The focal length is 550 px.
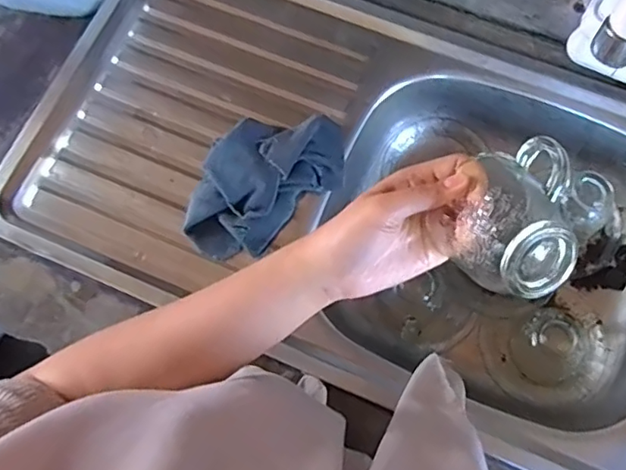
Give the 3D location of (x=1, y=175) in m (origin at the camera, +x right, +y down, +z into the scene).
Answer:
(-0.333, -0.066, 0.646)

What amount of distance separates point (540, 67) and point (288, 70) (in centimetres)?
28.9

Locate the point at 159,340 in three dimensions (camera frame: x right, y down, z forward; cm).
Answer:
(-9.9, 6.9, 38.3)

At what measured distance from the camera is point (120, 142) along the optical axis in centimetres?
64.1

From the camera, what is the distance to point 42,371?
0.401 metres

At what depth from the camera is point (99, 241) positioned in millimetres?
622

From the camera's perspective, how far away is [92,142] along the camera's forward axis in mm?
650

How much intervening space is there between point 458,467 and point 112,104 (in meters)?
0.534

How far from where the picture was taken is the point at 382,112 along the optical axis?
636 millimetres

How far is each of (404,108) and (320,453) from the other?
0.446m

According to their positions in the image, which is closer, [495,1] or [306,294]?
[306,294]

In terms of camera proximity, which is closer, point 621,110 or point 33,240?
point 621,110

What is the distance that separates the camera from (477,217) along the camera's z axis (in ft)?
1.050

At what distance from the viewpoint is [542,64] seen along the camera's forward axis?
1.907 feet

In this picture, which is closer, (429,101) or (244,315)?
(244,315)

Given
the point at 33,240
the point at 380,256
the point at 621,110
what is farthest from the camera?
the point at 33,240

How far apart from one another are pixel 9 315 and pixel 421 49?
52.7cm

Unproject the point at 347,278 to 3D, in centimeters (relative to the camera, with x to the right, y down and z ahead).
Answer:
(2.3, 2.8, 36.1)

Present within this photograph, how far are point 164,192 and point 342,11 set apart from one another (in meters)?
0.295

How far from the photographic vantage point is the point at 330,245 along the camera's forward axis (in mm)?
352

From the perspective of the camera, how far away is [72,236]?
0.628 metres

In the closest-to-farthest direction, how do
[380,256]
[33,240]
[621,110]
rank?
[380,256] → [621,110] → [33,240]

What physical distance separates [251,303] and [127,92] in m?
0.393
